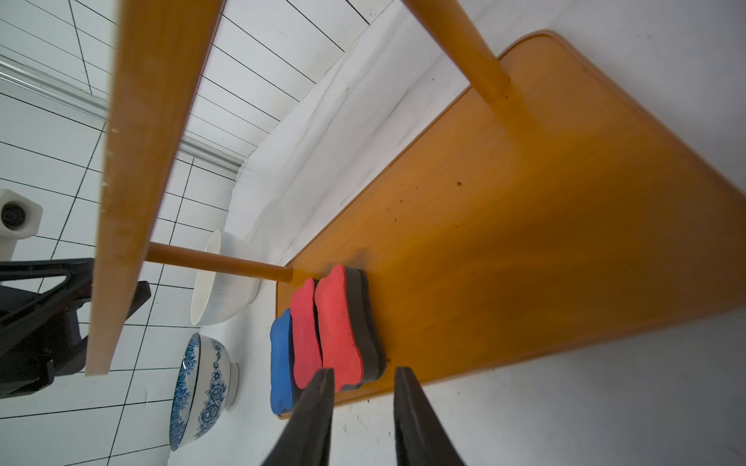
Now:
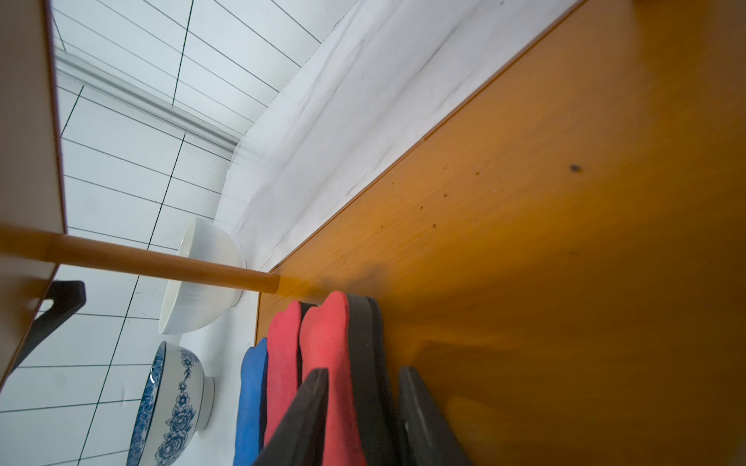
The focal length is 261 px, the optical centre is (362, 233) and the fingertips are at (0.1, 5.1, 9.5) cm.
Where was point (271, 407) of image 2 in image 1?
[297, 350]
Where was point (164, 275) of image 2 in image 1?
[213, 269]
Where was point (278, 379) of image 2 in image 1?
[300, 331]
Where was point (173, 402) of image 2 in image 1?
[210, 377]
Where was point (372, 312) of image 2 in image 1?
[361, 277]
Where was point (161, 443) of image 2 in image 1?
[202, 409]
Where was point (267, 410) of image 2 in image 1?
[294, 352]
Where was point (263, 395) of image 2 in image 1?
[290, 344]
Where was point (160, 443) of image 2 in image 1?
[202, 409]
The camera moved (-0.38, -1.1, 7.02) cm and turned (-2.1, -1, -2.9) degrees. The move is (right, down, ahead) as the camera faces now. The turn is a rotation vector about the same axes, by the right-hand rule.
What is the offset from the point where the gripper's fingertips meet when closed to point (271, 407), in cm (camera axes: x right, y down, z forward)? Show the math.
Same point in image 1: (297, 350)
Lens distortion: small
Without the rotation = (297, 350) rotated by (2.1, 1, 2.9) degrees = (297, 335)
Parallax in y = 335 - 407 = -72 px
Pixels from centre = 335 - 233 = 102 px
Depth = (focal length · move down - pixels from centre · move ahead) / parallax = (261 · (-1.1) - 102 · 7.02) / (-72) = (-287.1 - 716.04) / (-72) = -1003.14 / (-72) = 13.9 cm
Right of the camera ≈ -4.9 cm
Down from the camera ≈ 8.7 cm
Offset = (right, down, depth) - fingertips = (-4.9, 8.7, 13.9) - (0.1, 5.1, 9.5) = (-5.0, 3.6, 4.4) cm
Would the fingertips close on that exact spot? no
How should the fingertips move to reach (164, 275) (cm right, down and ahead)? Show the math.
Same point in image 1: (213, 269)
Lens distortion: small
Without the rotation = (213, 269) rotated by (2.1, 1, 2.9) degrees = (218, 252)
Parallax in x = 218 - 164 = 54 px
Pixels from centre = 218 - 362 = -144 px
Depth = (focal length · move right - pixels from centre · move ahead) / parallax = (261 · (-0.38) - (-144) · 7.02) / 54 = (-99.18 - (-1010.88)) / 54 = 911.7 / 54 = 16.9 cm
Right of the camera = (x - centre x) · depth / focal length = (164 - 362) · 16.9 / 261 = -12.8 cm
Down from the camera = (y - centre y) · depth / focal length = (275 - 233) · 16.9 / 261 = 2.7 cm
Offset = (right, down, depth) - fingertips = (-12.8, 2.7, 16.9) - (0.1, 5.1, 9.5) = (-12.9, -2.4, 7.4) cm
Would the fingertips close on that exact spot? no
